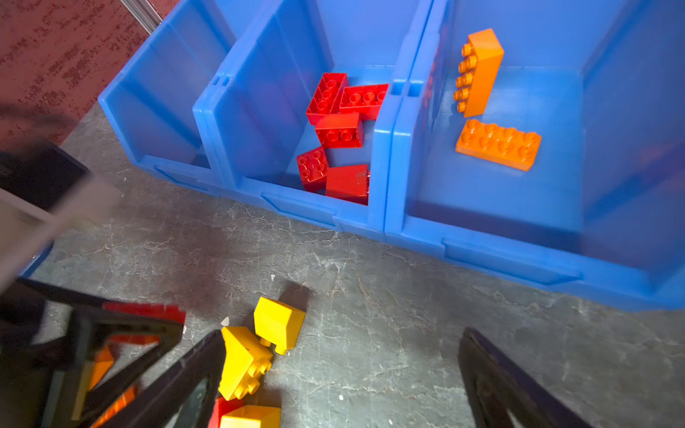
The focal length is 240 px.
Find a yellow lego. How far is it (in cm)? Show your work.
Location: (279, 320)
Edges: (254, 319), (298, 334)
Size in the image = √((298 − 254)² + (334 − 319)²) = 46 px
Actual size ≈ 3.9 cm
Depth = focal length × actual size ÷ size in the image = 240 × 3.9 ÷ 46 = 20.3 cm
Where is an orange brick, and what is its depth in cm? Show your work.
Location: (505, 146)
Edges: (493, 161), (503, 127)
Size in the image = √((503 − 493)² + (161 − 127)²) = 35 px
Actual size ≈ 3.4 cm
Depth = focal length × actual size ÷ size in the image = 240 × 3.4 ÷ 35 = 23.3 cm
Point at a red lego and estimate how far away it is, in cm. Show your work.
Location: (339, 128)
Edges: (316, 133), (363, 129)
Size in the image = √((363 − 316)² + (133 − 129)²) = 47 px
Actual size ≈ 5.1 cm
Depth = focal length × actual size ÷ size in the image = 240 × 5.1 ÷ 47 = 26.0 cm
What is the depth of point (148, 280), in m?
0.278
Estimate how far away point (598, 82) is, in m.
0.207
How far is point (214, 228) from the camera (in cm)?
28.5
